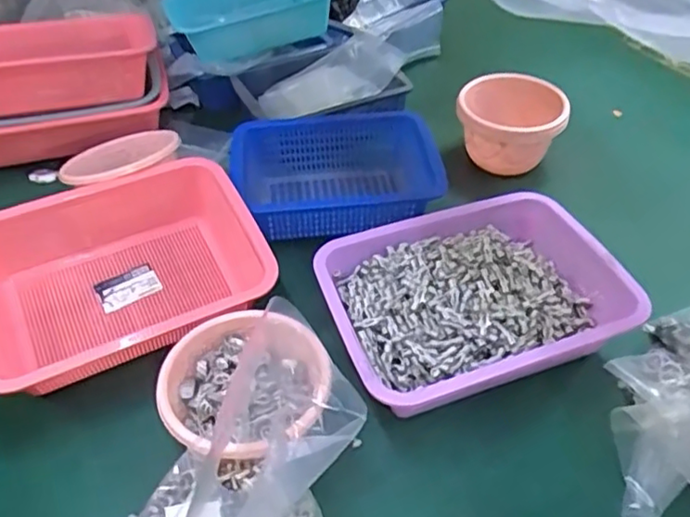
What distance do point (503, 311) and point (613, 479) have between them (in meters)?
0.184

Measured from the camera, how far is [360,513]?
1.819ft

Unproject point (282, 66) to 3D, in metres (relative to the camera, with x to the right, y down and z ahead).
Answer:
(-0.099, -0.304, 0.979)

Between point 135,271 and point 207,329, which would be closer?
point 207,329

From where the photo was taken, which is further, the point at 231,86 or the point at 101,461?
the point at 231,86

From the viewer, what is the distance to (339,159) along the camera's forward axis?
0.886m

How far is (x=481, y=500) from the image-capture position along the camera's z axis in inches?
22.08

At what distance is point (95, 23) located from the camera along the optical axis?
3.030ft

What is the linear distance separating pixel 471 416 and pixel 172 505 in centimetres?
29.4

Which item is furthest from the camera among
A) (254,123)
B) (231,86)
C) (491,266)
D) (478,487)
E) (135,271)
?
(231,86)

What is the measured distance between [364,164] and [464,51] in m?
0.395

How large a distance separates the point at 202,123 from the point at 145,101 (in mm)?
128

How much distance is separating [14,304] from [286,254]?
1.035 feet

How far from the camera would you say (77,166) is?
30.99 inches

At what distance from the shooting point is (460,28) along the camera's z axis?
1.129 m

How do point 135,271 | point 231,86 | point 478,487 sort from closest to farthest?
point 478,487, point 135,271, point 231,86

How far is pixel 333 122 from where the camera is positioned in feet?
2.801

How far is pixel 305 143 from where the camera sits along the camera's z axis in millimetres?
863

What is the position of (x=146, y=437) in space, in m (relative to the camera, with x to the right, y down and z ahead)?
(-0.192, 0.174, 0.606)

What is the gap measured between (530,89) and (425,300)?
397 millimetres

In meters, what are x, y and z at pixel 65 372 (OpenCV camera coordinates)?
(-0.265, 0.108, 0.592)

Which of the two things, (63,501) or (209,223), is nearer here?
(63,501)

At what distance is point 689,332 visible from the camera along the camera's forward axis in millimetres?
646
